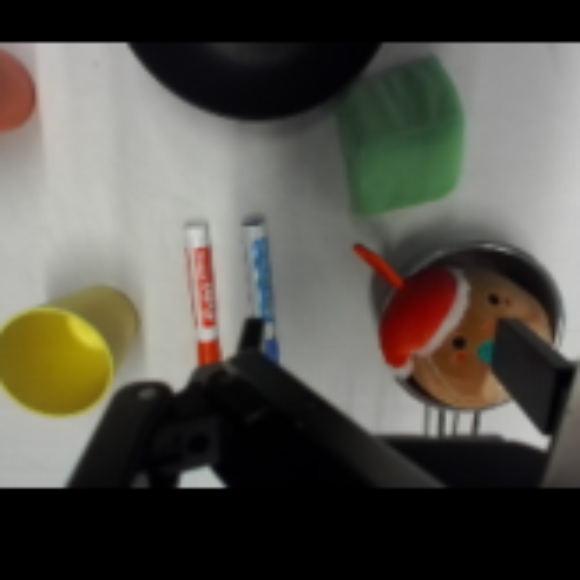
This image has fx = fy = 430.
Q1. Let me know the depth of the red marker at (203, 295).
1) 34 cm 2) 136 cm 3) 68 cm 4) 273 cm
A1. 1)

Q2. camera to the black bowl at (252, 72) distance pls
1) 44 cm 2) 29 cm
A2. 2)

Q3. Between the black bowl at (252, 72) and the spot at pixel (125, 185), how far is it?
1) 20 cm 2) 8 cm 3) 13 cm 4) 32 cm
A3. 3)

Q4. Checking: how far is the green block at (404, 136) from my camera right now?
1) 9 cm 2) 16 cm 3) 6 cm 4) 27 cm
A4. 4)

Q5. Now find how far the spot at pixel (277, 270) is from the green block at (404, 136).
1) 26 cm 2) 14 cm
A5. 2)

